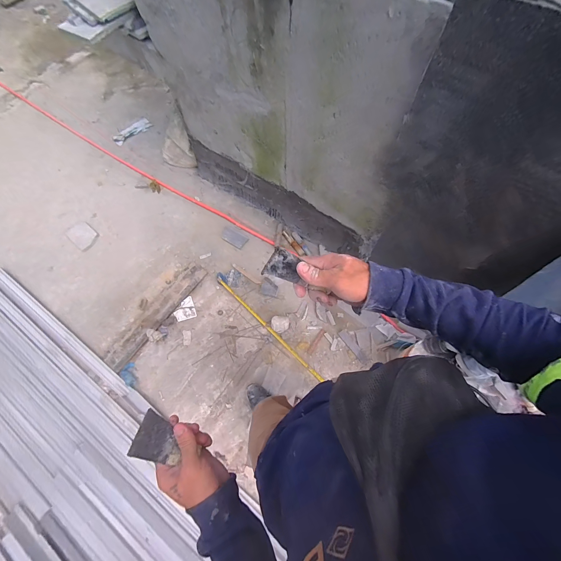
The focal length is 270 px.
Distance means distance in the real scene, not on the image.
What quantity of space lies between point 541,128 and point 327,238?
963 mm

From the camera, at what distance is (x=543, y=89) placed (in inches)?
20.07

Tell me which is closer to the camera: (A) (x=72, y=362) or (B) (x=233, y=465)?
(B) (x=233, y=465)

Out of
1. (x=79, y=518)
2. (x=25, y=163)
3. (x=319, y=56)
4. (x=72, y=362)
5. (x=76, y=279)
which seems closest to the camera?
(x=319, y=56)

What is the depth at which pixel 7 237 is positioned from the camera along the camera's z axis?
157.5 cm

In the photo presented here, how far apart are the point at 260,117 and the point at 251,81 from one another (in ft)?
0.415

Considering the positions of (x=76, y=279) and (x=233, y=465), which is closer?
(x=233, y=465)

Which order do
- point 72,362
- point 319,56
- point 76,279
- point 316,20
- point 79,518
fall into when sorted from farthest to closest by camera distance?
point 76,279 > point 72,362 > point 79,518 > point 319,56 > point 316,20

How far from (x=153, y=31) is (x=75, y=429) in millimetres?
1695

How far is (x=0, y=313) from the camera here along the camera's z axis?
1.412m

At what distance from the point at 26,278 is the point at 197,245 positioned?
939 mm

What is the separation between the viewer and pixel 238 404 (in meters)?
1.304

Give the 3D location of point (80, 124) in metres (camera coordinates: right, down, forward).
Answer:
(-1.417, -1.103, 1.908)

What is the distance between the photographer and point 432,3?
53.3cm

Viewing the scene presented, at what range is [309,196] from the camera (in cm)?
127.3

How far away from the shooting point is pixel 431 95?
61.8 centimetres

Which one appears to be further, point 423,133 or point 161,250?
point 161,250

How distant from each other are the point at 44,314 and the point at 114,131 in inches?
51.58

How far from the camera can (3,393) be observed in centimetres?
127.1

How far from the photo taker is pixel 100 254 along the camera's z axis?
157.2cm

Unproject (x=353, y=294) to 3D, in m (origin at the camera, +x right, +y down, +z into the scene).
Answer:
(0.090, 0.017, 0.331)

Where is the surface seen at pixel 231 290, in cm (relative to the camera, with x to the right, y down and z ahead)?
(-27.3, 5.5, 150.8)

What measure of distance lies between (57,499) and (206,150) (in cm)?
176.7
